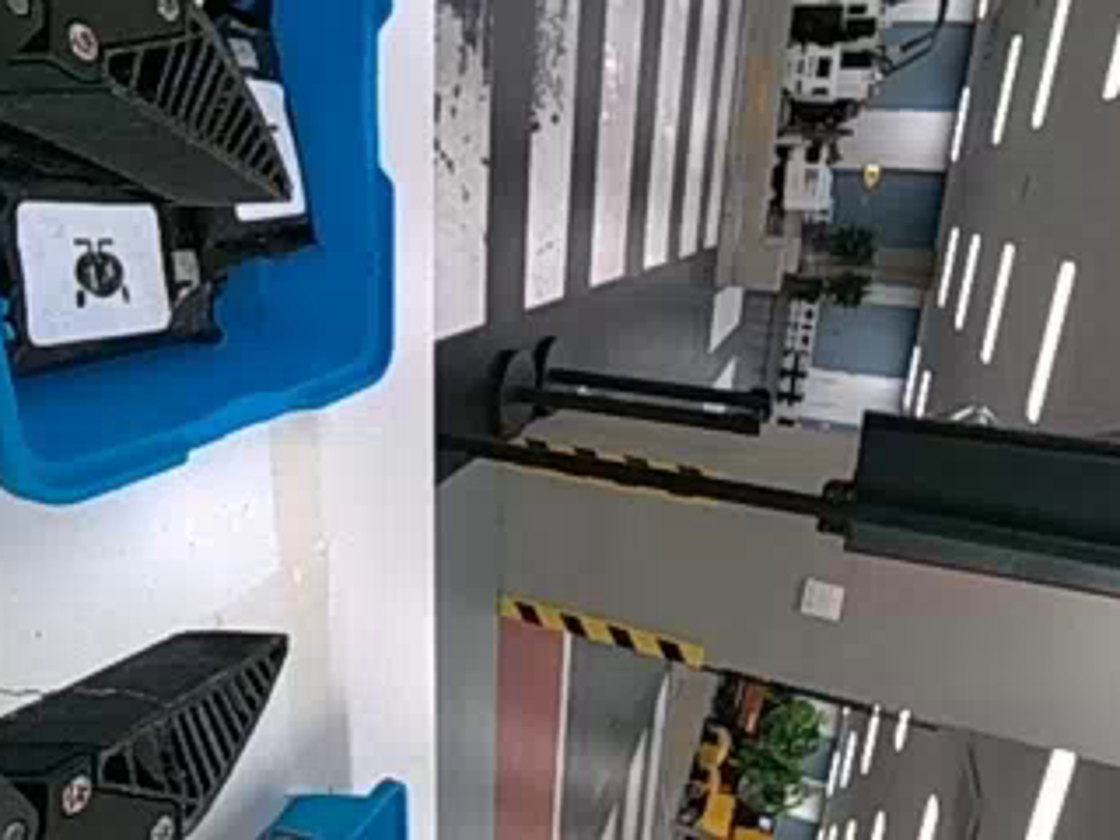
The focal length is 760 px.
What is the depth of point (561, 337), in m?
3.209
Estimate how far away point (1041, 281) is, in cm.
618.9
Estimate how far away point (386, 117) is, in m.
0.543
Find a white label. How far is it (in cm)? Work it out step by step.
Pixel: (85, 243)
Edges: (24, 276), (164, 263)
Apparent size = √((164 − 24)² + (276 − 263)²) = 141 px
Physical size ≈ 6.1 cm
Distance from the camera = focal length × physical size ÷ apparent size = 760 × 6.1 ÷ 141 = 32.9 cm
